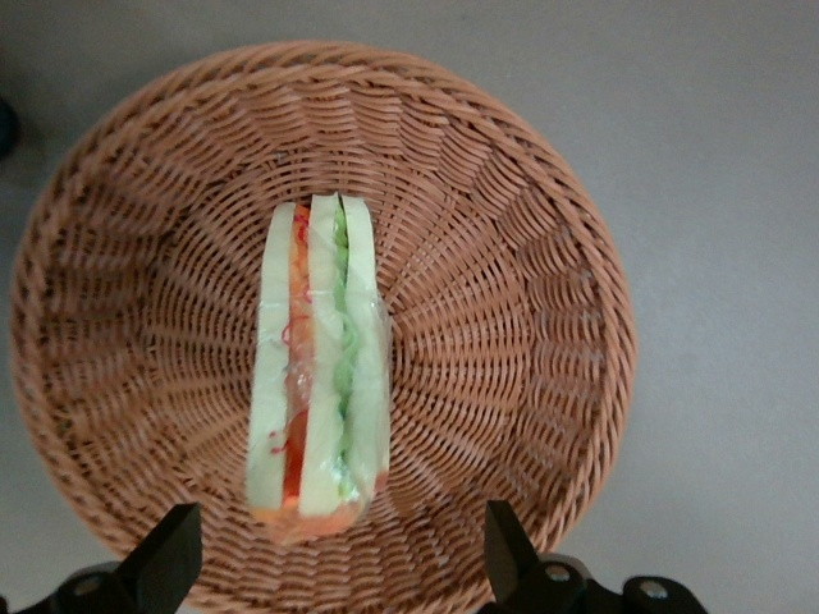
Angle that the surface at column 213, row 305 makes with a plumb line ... 87°
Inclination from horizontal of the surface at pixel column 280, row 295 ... 28°
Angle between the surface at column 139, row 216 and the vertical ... 36°
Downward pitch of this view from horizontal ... 80°
